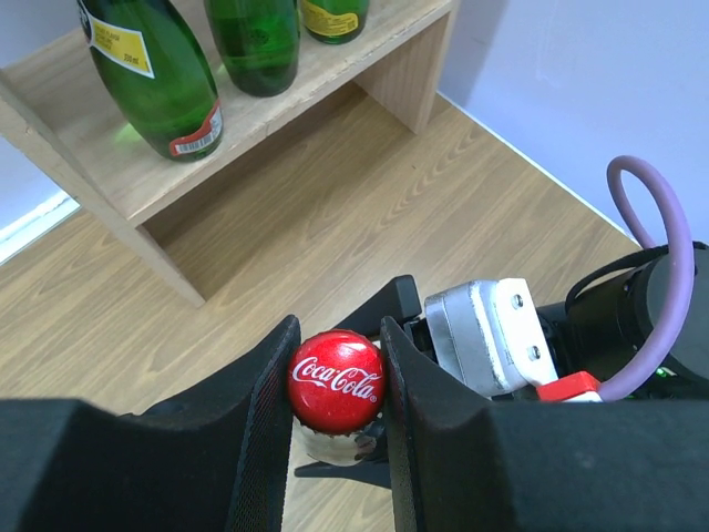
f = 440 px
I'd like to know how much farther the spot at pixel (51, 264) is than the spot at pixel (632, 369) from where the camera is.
39.6 cm

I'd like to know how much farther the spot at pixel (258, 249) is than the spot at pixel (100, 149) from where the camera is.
20.6 cm

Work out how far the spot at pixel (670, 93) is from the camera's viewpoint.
47.4 cm

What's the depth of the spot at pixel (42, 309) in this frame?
51.6 cm

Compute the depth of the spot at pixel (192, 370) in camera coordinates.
49.7 cm

